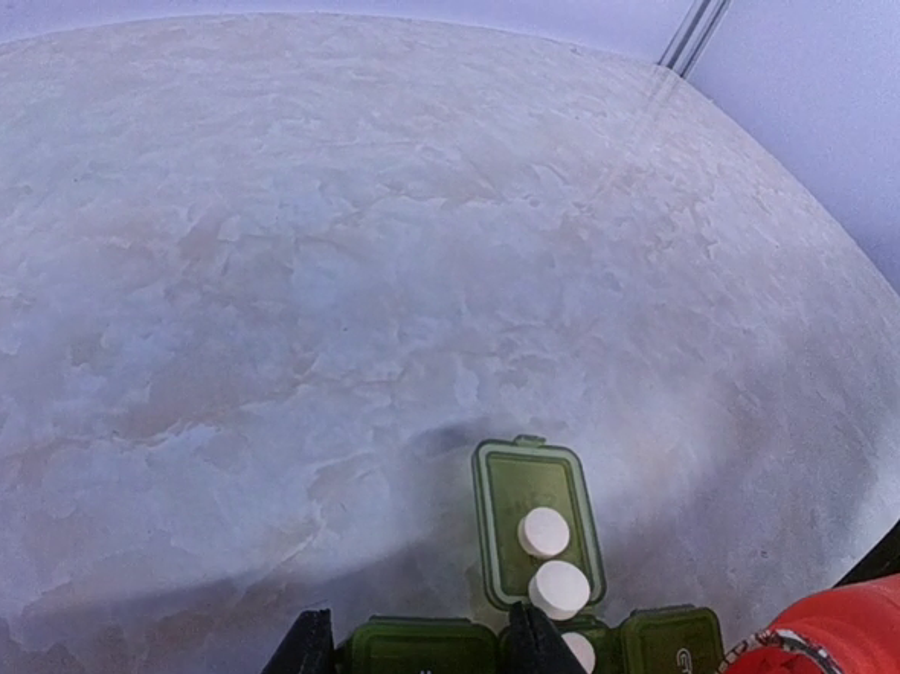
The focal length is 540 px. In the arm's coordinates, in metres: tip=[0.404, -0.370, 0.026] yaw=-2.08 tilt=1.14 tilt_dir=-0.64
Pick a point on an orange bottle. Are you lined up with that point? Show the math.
Orange bottle: at (844, 625)
Going straight down, the gripper lands at: (420, 633)
Offset right in the image ≈ 0.064 m
Offset up in the image ≈ -0.015 m
Image right, in the arm's axes = (cos(yaw), sin(yaw)) = (cos(-2.08), sin(-2.08)) = (-0.487, -0.873)
Image up, in the arm's axes = (-sin(yaw), cos(yaw)) = (0.873, -0.487)
Move = offset right * image right + offset up * image up = 0.064 * (-0.487, -0.873) + (-0.015) * (0.873, -0.487) = (-0.044, -0.049) m
New position = tip + move = (0.404, -0.370) + (-0.044, -0.049) = (0.360, -0.419) m
Distance to move = sqrt((-0.044)^2 + (-0.049)^2) = 0.066 m
Lined up (within 0.02 m)? 0.066 >= 0.02, so no
